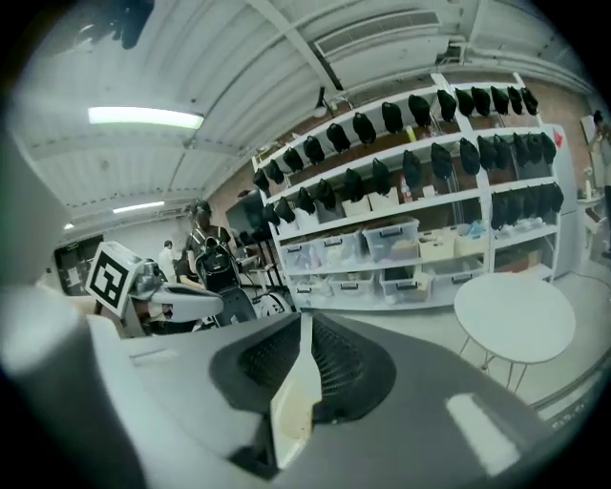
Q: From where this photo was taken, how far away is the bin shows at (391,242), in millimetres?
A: 1029
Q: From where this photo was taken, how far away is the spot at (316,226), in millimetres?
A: 1384
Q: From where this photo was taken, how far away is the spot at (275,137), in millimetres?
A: 1959
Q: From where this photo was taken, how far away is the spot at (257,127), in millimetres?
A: 2038
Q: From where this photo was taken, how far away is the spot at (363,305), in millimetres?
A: 1346
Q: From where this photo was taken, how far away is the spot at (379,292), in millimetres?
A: 1337
